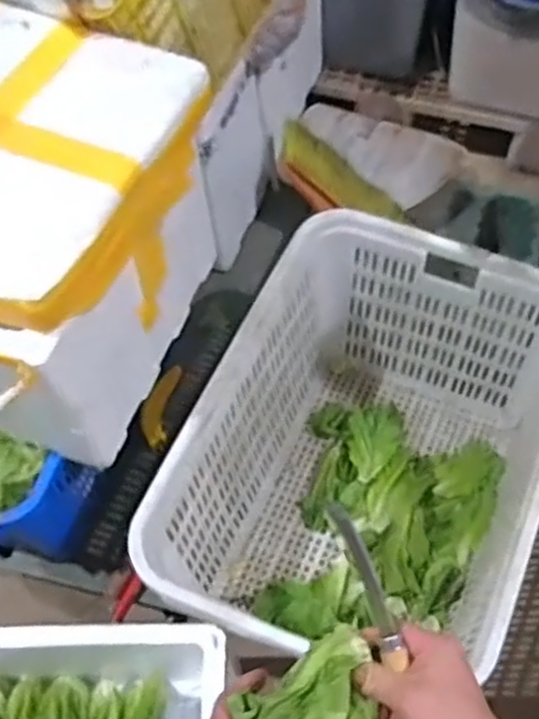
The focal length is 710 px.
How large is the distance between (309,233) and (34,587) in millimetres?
813

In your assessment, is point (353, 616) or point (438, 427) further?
point (438, 427)

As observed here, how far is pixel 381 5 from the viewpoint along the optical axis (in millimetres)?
1793

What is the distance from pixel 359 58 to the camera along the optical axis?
6.250 ft

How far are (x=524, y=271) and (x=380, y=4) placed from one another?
923 millimetres

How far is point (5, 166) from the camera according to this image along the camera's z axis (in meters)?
0.951

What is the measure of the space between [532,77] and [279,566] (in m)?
1.294

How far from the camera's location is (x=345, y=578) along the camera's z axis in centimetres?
121.7

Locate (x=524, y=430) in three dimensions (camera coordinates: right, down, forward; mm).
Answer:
(498, 144, 1326)

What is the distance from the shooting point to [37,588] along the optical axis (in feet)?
4.316

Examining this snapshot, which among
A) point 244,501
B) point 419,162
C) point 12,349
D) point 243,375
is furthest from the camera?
point 419,162

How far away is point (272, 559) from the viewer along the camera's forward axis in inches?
49.68

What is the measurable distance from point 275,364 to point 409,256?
29.1 cm

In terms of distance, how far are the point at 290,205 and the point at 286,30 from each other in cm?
37.5

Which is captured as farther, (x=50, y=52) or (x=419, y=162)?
(x=419, y=162)

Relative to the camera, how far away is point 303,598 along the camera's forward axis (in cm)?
120.8

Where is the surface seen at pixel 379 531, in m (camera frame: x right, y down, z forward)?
(0.205, 0.320, 1.244)

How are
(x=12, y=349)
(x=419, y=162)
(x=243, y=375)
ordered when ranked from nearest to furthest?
(x=12, y=349) → (x=243, y=375) → (x=419, y=162)

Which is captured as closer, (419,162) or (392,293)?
(392,293)

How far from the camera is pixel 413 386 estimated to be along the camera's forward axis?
56.41 inches

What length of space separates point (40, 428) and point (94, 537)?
0.376m

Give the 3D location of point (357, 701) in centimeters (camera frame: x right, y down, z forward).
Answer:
(6.6, 25.4, 48.5)

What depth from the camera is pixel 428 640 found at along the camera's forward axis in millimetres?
492
